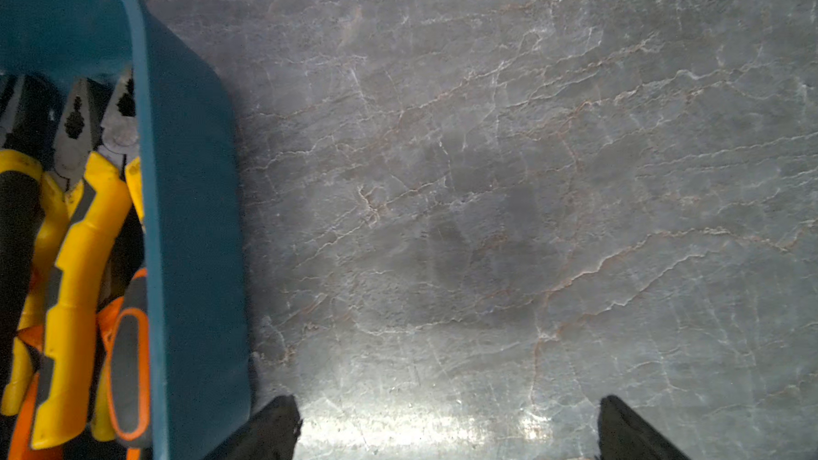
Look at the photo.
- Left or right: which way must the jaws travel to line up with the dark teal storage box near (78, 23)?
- Left
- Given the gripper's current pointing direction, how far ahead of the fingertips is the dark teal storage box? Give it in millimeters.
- 123 mm
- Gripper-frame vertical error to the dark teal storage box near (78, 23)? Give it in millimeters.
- 110 mm up
